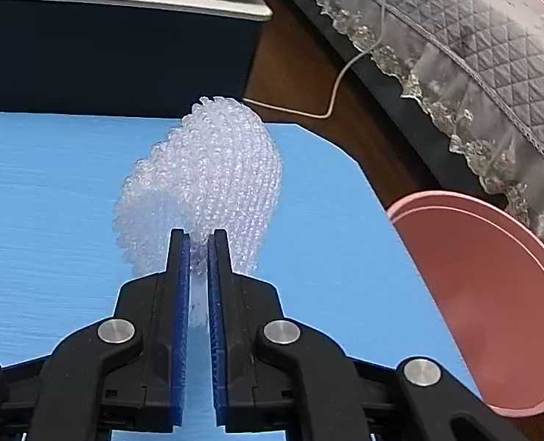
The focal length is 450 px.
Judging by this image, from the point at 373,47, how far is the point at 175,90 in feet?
2.64

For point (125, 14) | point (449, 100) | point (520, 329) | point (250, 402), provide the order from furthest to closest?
point (449, 100), point (520, 329), point (125, 14), point (250, 402)

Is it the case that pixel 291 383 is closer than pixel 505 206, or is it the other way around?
pixel 291 383

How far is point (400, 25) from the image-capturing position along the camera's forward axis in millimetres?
911

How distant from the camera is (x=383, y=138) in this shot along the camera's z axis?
1039mm

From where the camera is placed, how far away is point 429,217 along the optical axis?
45.5 centimetres

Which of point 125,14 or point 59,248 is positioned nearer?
point 59,248

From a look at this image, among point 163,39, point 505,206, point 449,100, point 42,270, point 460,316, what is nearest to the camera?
point 42,270

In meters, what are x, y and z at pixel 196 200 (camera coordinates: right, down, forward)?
(-0.022, -0.006, 0.134)

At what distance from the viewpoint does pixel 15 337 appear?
196mm

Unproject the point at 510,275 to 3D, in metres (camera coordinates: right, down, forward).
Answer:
(0.271, 0.074, 0.465)

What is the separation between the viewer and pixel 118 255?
25.2 centimetres

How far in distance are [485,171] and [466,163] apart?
2.75 inches

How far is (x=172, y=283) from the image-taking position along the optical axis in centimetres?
9.3

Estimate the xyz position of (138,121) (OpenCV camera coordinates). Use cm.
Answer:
(-10.3, -7.6, 33.4)

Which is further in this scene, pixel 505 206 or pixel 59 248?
pixel 505 206

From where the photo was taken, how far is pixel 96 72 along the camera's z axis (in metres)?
0.30

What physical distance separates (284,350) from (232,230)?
0.07m

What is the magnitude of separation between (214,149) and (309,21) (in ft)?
4.85

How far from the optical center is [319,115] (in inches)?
40.47

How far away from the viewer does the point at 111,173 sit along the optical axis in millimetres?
292

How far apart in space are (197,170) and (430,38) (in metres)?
0.85

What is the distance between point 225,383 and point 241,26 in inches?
11.48
